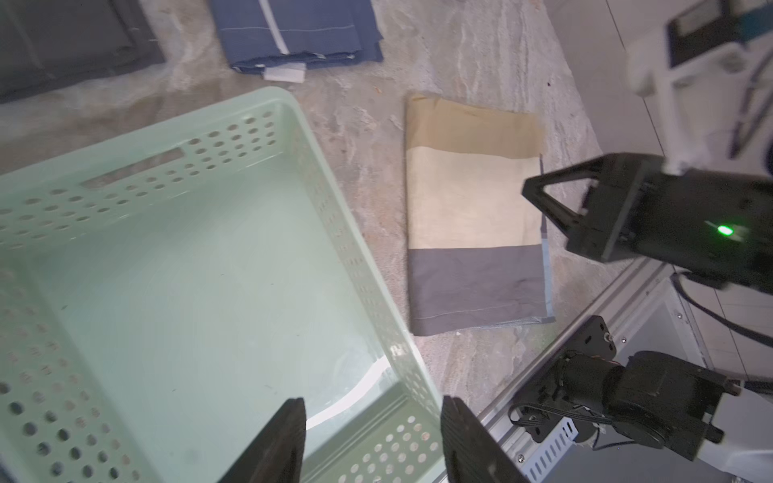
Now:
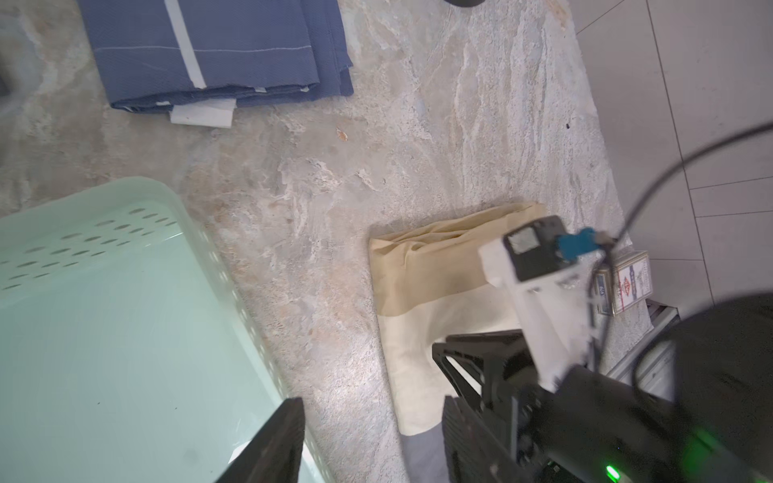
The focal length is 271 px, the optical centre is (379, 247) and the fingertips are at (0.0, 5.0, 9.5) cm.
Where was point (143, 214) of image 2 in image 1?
[268, 120]
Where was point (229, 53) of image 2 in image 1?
[301, 31]
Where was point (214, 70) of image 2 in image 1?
[292, 42]
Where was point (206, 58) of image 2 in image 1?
[287, 34]
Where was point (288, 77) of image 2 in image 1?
[340, 47]
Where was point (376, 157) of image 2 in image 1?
[402, 106]
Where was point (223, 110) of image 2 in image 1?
[298, 70]
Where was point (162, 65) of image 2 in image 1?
[260, 38]
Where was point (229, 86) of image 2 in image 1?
[302, 53]
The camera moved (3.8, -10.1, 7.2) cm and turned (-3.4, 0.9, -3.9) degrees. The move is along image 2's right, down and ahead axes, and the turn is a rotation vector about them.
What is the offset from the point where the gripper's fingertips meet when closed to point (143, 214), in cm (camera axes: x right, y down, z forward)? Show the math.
Same point in image 1: (268, 120)
Lens distortion: small
With the camera's turn undone = (268, 120) rotated by (3.4, -0.9, 3.9) degrees = (269, 91)
Shift in x = 269 - 143 = 126 px
Pixels from centre = 269 - 379 = -110 px
Depth = (focal length · move right - pixels from centre · move ahead) / shift = (271 · 3.8 - (-110) · 7.2) / 126 = (1029.8 - (-792)) / 126 = 1821.8 / 126 = 14.5 cm
Right of the camera = (x - centre x) · depth / focal length = (143 - 379) · 14.5 / 271 = -12.6 cm
Down from the camera = (y - centre y) · depth / focal length = (214 - 247) · 14.5 / 271 = -1.8 cm
From the fingertips = (right, down, depth) - fingertips = (-12.6, -1.8, 14.5) - (0.0, 5.0, 9.5) = (-12.6, -6.8, 5.0) cm
Between the fingers? no
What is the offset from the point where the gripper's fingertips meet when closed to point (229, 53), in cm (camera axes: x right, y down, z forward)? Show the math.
Same point in image 1: (301, 31)
Lens distortion: small
With the camera's turn undone = (301, 31) rotated by (3.4, -0.9, 3.9) degrees = (308, -3)
Shift in x = 308 - 229 = 79 px
Pixels from centre = 308 - 379 = -71 px
Depth = (focal length · move right - pixels from centre · move ahead) / shift = (271 · 3.8 - (-71) · 7.2) / 79 = (1029.8 - (-511.2)) / 79 = 1541 / 79 = 19.5 cm
Right of the camera ≈ -10.8 cm
Down from the camera ≈ -13.2 cm
From the fingertips = (right, down, depth) - fingertips = (-10.8, -13.2, 19.5) - (0.0, 5.0, 9.5) = (-10.8, -18.2, 10.0) cm
Between the fingers? no
